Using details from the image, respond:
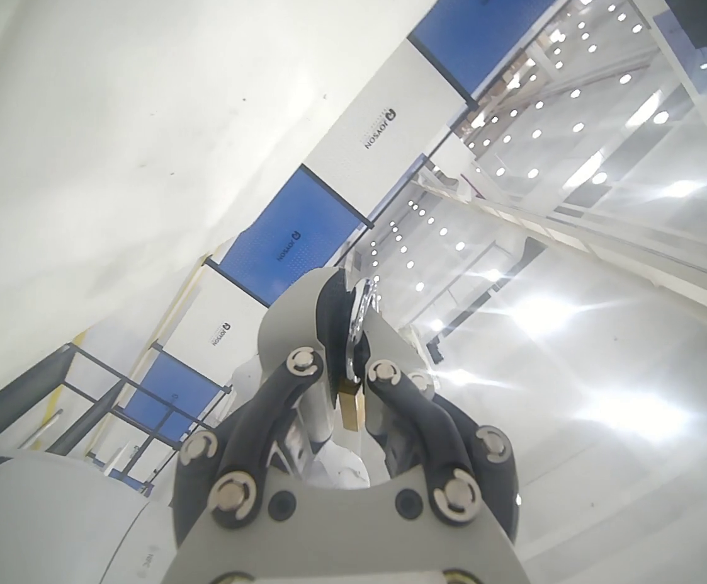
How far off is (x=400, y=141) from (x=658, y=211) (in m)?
3.600

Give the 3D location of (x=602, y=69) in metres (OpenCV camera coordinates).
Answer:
(3.451, -3.092, 3.883)

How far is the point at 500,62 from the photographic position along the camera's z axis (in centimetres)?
257.3

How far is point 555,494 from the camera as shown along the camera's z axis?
15.903ft

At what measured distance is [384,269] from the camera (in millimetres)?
7184

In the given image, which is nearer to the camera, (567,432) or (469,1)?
(469,1)

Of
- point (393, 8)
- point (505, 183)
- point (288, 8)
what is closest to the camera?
point (288, 8)

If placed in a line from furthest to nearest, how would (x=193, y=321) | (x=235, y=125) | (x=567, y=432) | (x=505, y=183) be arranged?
(x=505, y=183) > (x=567, y=432) > (x=193, y=321) > (x=235, y=125)

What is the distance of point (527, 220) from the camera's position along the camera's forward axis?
5.111m

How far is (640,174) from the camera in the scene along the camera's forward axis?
12.568 feet

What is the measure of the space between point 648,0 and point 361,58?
3.574 meters

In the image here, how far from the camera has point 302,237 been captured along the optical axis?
11.041 ft

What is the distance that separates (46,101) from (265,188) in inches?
17.34

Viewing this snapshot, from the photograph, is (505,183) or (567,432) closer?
(567,432)

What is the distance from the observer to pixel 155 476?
16.352 ft

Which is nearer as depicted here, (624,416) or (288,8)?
(288,8)

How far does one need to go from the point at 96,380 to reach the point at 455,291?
566.7 cm

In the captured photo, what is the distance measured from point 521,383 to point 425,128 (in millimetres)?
4478

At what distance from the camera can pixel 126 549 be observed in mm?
351

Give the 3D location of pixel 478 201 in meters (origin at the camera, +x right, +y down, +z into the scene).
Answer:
(2.413, -1.743, 5.802)

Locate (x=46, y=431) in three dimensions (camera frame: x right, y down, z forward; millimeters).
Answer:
(-2604, 1179, 2343)

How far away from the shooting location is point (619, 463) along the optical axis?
409.1 centimetres

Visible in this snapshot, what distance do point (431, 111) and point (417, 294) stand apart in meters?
4.300
